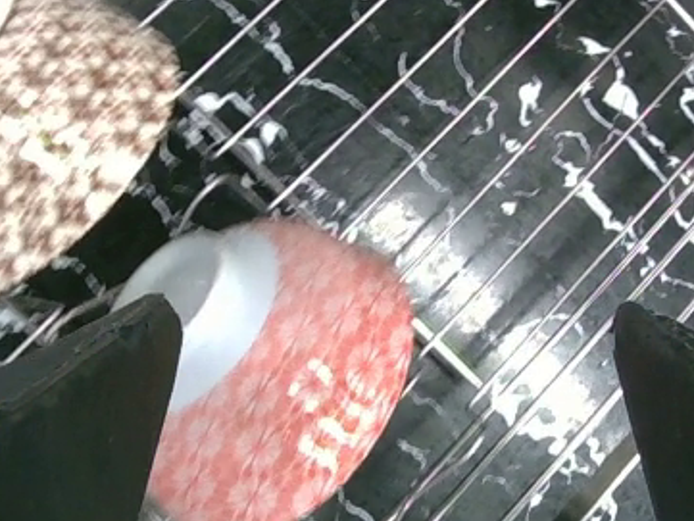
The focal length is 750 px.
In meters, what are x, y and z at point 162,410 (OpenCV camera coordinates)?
(-0.034, 0.027, 0.143)

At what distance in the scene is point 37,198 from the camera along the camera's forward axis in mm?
214

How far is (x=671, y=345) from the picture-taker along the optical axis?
117 millimetres

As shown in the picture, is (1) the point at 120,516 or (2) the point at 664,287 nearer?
(1) the point at 120,516

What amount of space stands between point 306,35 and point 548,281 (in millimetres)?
163

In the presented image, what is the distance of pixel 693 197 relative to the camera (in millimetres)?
364

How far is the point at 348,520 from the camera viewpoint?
352mm

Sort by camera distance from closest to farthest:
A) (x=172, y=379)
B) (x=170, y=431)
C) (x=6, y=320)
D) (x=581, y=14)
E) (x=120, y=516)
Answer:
(x=120, y=516)
(x=172, y=379)
(x=170, y=431)
(x=6, y=320)
(x=581, y=14)

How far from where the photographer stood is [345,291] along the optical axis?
236 mm

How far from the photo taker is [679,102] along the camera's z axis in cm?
36.2

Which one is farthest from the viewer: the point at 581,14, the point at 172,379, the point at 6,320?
the point at 581,14

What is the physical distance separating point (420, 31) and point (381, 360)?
180 millimetres

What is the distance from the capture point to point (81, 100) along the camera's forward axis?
216 mm

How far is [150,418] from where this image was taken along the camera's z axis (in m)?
0.137

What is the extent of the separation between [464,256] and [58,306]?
182 millimetres

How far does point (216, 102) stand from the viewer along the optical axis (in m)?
0.338

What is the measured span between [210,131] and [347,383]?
158 millimetres

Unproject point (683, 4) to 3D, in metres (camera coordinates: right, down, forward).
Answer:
(0.171, -0.130, 0.360)

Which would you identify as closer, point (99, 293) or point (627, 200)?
point (99, 293)

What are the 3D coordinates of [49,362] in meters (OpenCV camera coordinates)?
(-0.041, 0.014, 0.107)

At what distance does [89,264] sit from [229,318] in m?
0.136

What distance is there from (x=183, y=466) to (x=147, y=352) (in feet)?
0.366
